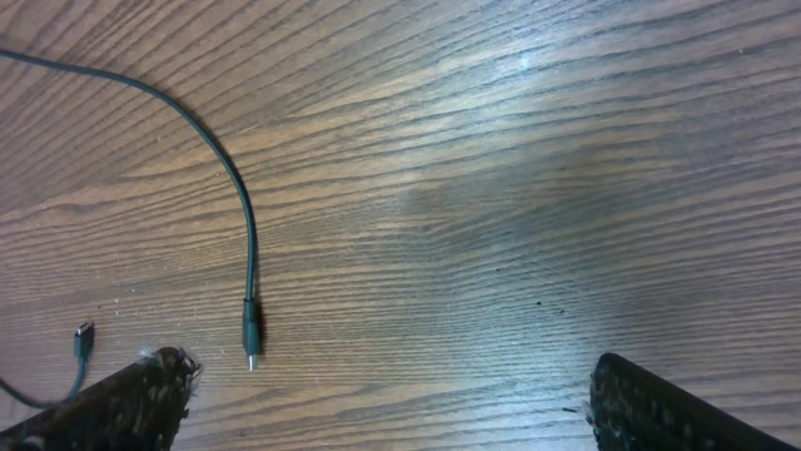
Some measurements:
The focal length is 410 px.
Question: In this image, is the metal-tipped plug located at (x=248, y=308) less than 9.5 centimeters from the tips of the fingers? (Y/N)
Answer: N

